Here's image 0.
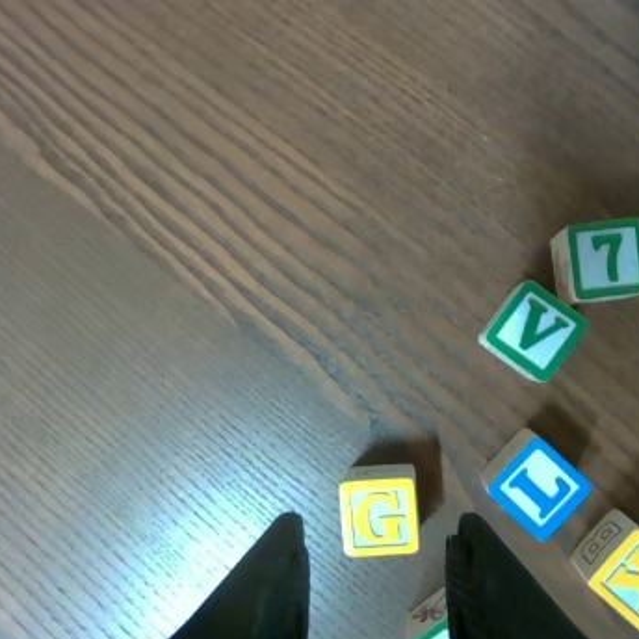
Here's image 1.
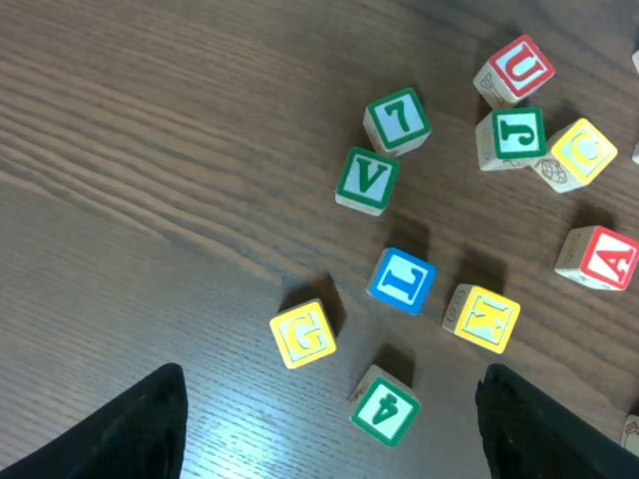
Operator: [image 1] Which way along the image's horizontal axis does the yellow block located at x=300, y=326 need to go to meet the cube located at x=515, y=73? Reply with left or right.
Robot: right
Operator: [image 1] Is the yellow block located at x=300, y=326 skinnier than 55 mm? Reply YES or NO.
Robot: YES
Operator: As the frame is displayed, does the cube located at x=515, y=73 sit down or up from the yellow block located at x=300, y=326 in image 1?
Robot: up
